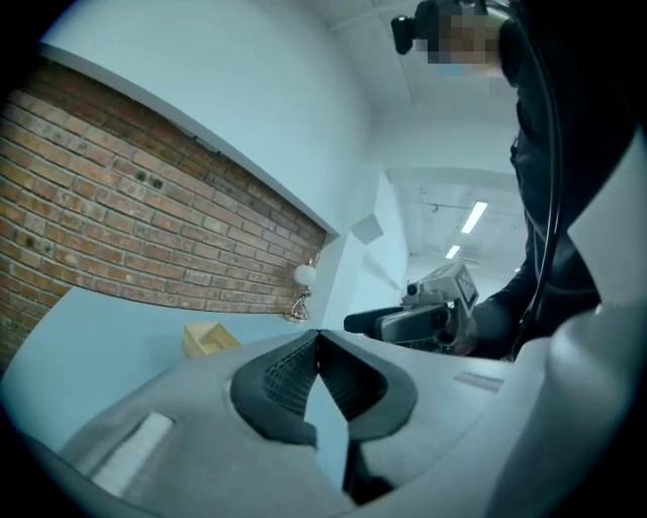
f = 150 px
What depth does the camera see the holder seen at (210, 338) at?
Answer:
37.7 cm
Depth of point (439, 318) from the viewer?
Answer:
14.2 cm
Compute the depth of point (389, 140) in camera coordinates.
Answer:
117.8 cm
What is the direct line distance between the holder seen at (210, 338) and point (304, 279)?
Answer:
57.5 cm
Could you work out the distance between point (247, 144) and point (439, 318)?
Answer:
74.2 cm
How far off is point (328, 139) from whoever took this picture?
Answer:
83.0 cm
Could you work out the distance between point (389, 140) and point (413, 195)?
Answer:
174.2 cm
